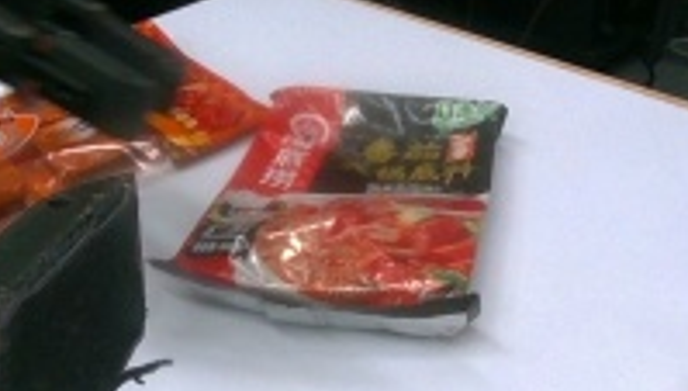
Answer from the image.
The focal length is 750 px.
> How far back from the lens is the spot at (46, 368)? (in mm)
73 mm
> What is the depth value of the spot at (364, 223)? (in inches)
14.1 in
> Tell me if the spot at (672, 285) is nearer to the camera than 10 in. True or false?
false
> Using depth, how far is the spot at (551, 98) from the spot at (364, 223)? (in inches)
9.2 in
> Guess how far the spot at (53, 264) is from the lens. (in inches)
2.9 in
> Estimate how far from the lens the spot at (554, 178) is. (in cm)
45.0 cm
